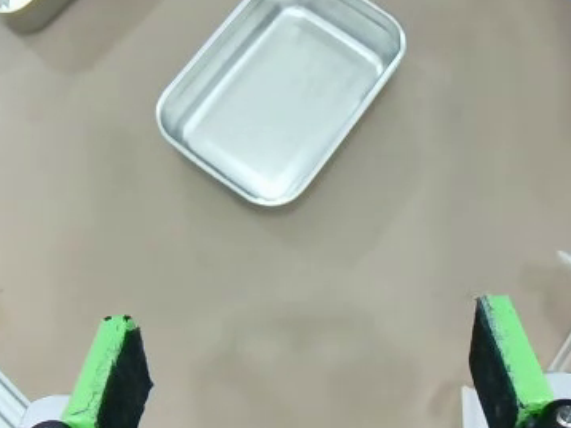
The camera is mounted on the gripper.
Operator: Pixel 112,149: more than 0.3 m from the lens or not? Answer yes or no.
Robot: yes
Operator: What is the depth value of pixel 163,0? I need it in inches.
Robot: 19.4
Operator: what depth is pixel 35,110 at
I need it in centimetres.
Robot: 47.3
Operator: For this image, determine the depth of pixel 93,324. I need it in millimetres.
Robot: 439
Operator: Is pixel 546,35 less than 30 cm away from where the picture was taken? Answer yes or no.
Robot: no
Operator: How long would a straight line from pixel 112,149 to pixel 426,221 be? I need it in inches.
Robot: 10.4
